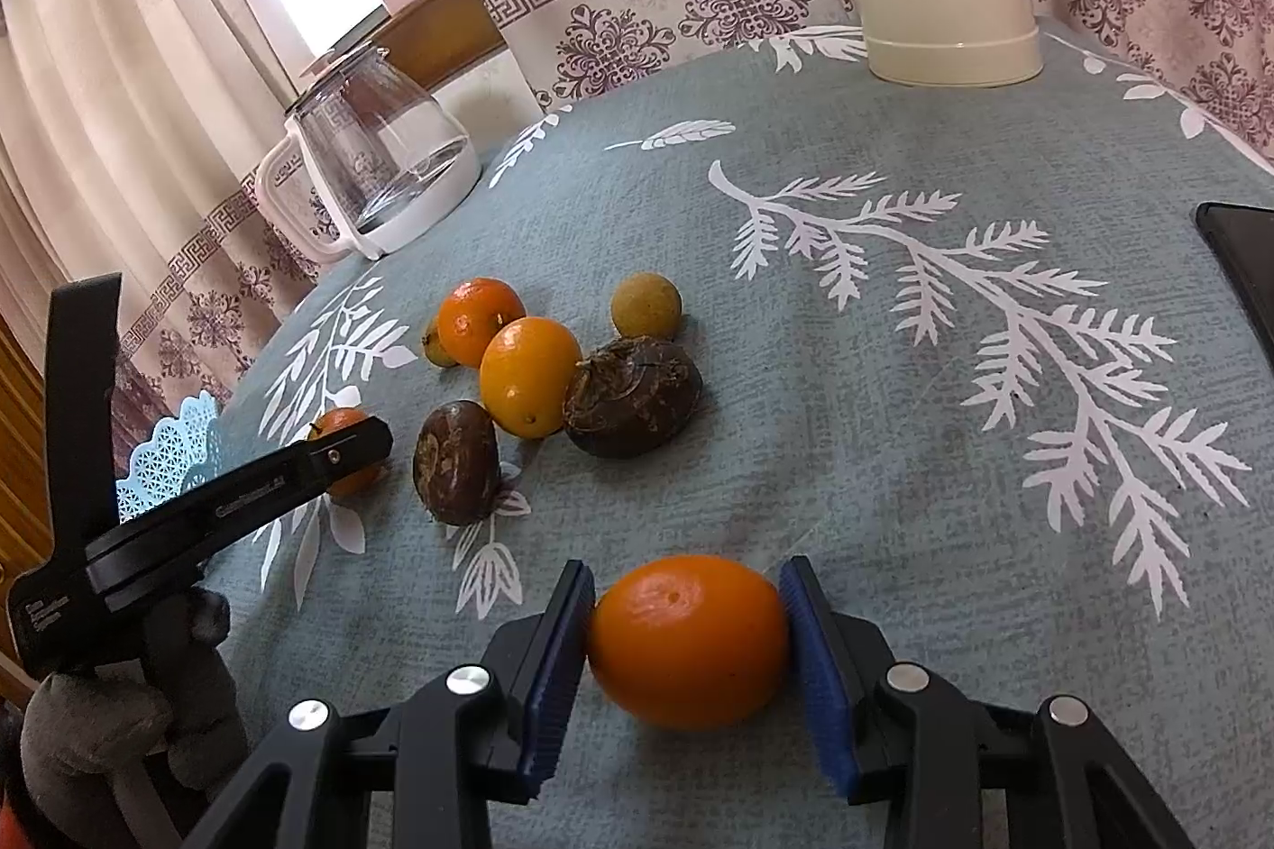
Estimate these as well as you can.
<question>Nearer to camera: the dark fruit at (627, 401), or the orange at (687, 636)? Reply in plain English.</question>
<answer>Weighing the dark fruit at (627, 401) against the orange at (687, 636) for camera distance, the nearer is the orange.</answer>
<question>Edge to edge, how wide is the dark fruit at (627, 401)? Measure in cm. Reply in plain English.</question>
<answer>The dark fruit at (627, 401) measures 4.0 cm across.</answer>
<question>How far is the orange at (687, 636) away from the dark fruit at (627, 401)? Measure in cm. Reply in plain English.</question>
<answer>The actual distance between the orange at (687, 636) and the dark fruit at (627, 401) is close to 8.0 cm.</answer>
